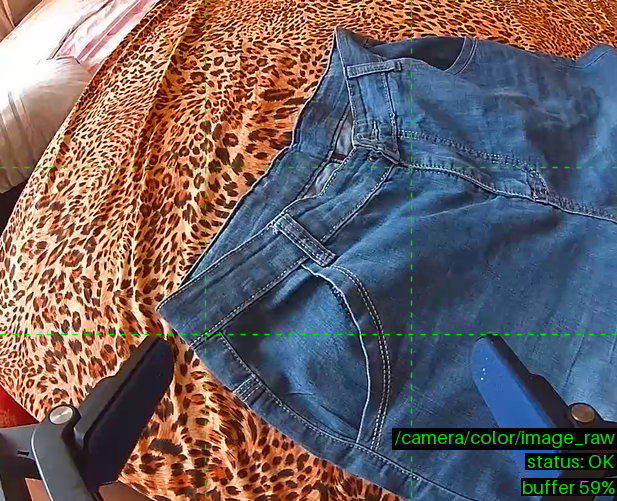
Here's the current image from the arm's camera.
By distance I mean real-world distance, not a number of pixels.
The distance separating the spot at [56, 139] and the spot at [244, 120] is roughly 0.288m.
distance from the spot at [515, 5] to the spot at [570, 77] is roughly 0.189m
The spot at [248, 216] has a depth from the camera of 0.270m.
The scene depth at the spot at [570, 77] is 0.285m.
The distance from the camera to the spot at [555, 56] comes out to 0.308m.
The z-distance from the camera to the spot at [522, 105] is 0.260m.
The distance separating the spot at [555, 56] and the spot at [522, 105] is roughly 0.160m.
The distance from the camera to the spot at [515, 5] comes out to 0.366m.
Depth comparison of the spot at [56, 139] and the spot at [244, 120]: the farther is the spot at [56, 139].
